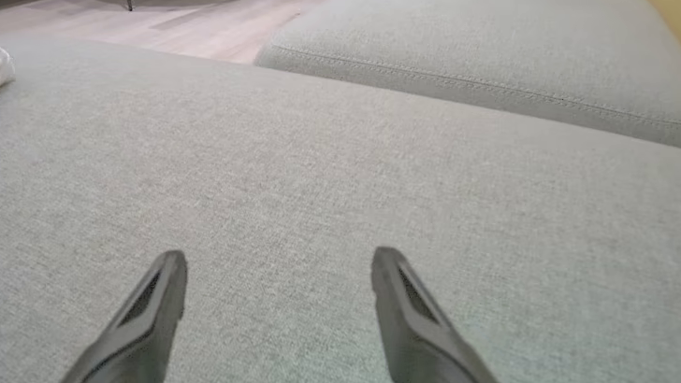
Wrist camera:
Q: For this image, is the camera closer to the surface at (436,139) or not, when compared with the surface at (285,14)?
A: Yes
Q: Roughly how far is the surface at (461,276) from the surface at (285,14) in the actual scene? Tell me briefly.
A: Close to 206.8 centimetres.
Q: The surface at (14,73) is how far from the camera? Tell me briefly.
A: Looks like 33.3 centimetres.
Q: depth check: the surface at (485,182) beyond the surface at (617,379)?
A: Yes
